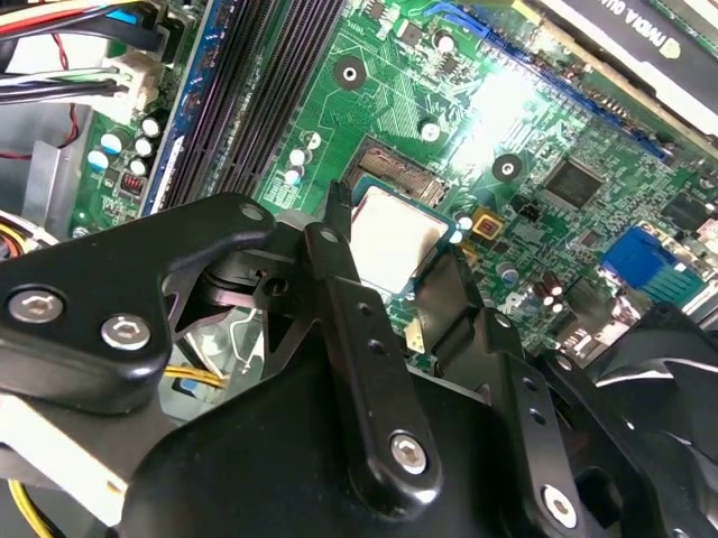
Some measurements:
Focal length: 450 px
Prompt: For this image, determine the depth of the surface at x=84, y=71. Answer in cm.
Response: Close to 13.6 cm.

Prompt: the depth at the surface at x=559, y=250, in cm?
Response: Looks like 20.7 cm.

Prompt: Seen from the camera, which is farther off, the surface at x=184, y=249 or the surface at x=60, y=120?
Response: the surface at x=60, y=120

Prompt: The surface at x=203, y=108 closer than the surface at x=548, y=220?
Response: yes

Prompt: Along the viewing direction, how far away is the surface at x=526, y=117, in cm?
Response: It's roughly 17.5 cm from the lens.

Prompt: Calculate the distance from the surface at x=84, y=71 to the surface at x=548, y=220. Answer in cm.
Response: My estimate is 18.6 cm.

